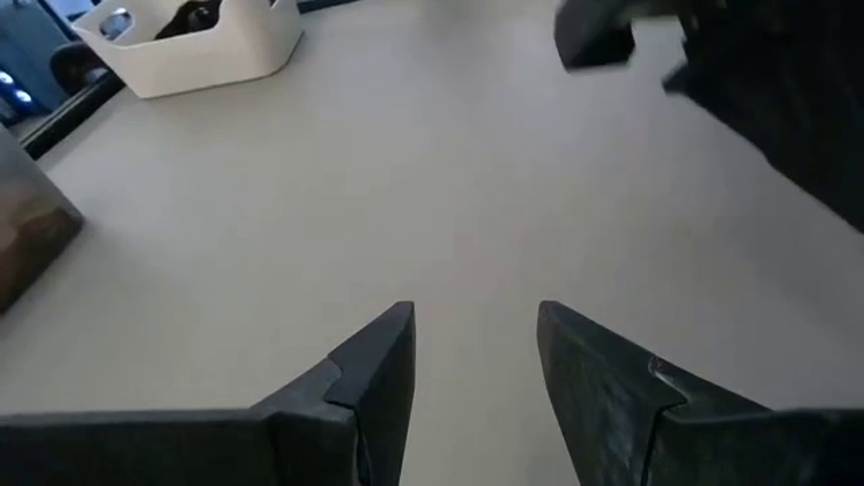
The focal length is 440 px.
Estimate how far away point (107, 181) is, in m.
0.38
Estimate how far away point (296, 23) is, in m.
0.49
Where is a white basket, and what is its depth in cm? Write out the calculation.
Pixel: (235, 53)
Opposite edges: (93, 49), (292, 49)
Apparent size = 292 - 93 = 199 px
Real size ≈ 19.1 cm
Depth = focal length · real size / apparent size = 440 · 19.1 / 199 = 42.2 cm
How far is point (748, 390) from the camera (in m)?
0.17
